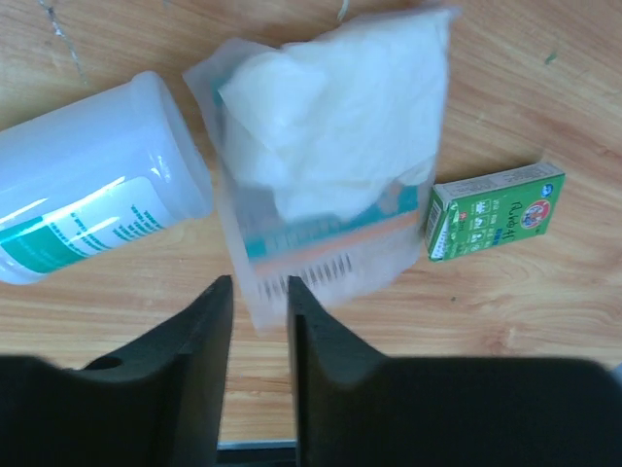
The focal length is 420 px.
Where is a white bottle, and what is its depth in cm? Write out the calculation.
Pixel: (49, 192)
Opposite edges: (0, 132), (53, 269)
Span in the image = √((53 − 0)² + (269 − 132)²) = 147 px
Real span ≈ 4.1 cm
Distance from the camera = focal length × real span / span in the image = 420 × 4.1 / 147 = 11.7 cm
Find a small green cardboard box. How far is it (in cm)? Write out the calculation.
Pixel: (493, 209)
Opposite edges: (426, 225), (558, 197)
Span in the image = √((558 − 426)² + (225 − 197)²) = 135 px
Real span ≈ 6.0 cm
Distance from the camera = focal length × real span / span in the image = 420 × 6.0 / 135 = 18.7 cm
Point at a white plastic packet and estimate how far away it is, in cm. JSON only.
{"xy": [327, 180], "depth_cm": 15.5}
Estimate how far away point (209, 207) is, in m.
0.125
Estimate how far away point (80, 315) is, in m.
0.191
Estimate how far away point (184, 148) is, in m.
0.113
